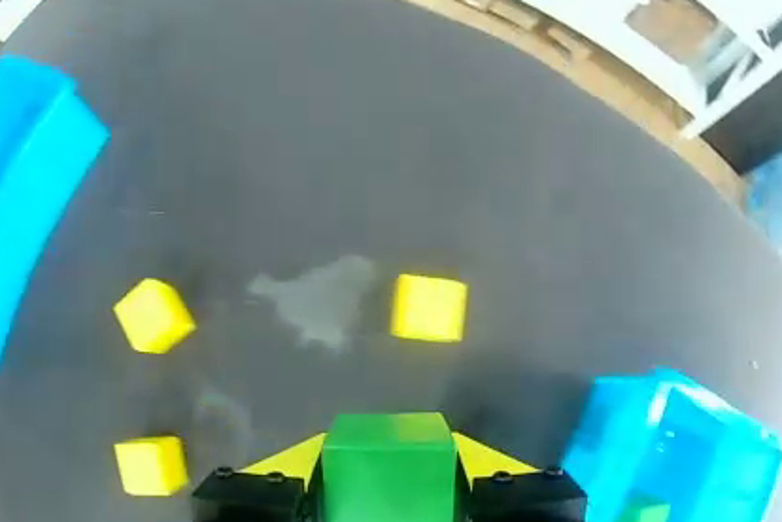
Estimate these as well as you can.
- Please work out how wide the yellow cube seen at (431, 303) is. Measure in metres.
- 0.037 m, roughly.
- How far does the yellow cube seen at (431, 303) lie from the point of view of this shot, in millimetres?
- Looks like 201 mm.
